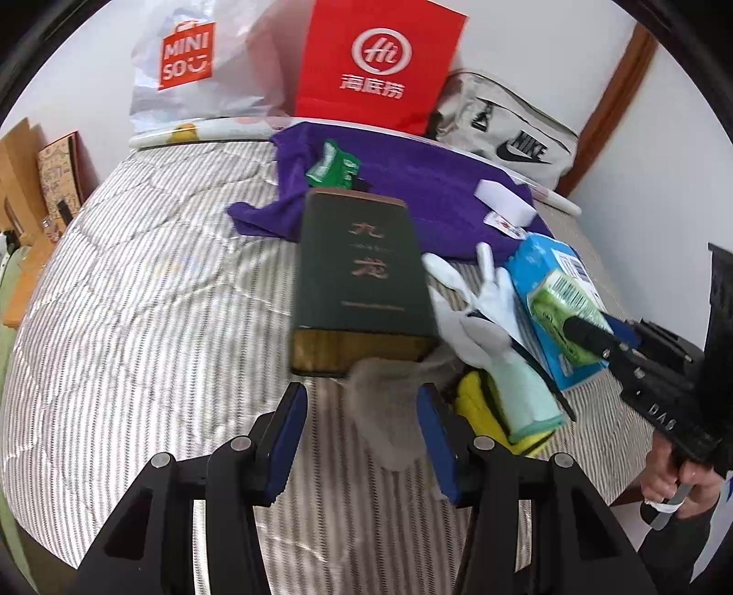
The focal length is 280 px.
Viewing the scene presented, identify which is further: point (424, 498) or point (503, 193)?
point (503, 193)

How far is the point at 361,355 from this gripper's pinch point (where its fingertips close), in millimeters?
27

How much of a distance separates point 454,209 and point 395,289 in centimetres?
23.4

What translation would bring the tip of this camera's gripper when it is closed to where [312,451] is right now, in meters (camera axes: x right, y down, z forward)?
(-0.029, 0.045, 0.023)

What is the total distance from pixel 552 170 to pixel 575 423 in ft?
1.63

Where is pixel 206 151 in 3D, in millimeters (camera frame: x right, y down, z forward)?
(-212, -226, 292)

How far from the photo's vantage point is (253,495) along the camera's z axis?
0.06 meters

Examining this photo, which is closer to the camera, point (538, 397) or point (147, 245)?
point (538, 397)

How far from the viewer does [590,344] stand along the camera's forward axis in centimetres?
13.9

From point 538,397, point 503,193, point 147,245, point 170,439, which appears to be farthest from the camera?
point 503,193

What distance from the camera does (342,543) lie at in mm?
126

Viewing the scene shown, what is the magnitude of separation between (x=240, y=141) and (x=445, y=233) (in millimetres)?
315

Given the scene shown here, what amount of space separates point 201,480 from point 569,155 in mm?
729

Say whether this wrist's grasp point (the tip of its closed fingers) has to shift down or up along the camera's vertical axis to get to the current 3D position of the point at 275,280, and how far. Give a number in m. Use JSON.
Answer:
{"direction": "up", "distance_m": 0.063}

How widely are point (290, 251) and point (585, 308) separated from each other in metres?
0.23

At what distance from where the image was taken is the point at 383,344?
0.470 ft

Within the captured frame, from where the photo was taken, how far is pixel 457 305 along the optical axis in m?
0.24

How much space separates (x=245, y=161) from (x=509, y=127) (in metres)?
0.44

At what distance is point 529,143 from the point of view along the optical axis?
1.263ft

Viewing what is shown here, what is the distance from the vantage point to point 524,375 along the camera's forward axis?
177 millimetres

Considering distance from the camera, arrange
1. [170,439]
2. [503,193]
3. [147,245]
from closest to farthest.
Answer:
[170,439] < [147,245] < [503,193]

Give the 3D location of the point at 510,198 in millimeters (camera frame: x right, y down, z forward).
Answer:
(206, -165, 325)

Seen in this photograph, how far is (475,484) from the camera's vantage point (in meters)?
0.06

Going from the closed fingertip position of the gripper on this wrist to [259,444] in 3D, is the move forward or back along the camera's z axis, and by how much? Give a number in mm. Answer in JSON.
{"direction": "back", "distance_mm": 54}

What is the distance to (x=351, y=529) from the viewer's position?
13.2 cm

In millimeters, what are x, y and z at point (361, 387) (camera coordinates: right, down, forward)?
(0, 43, 168)

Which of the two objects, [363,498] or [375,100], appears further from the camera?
[375,100]
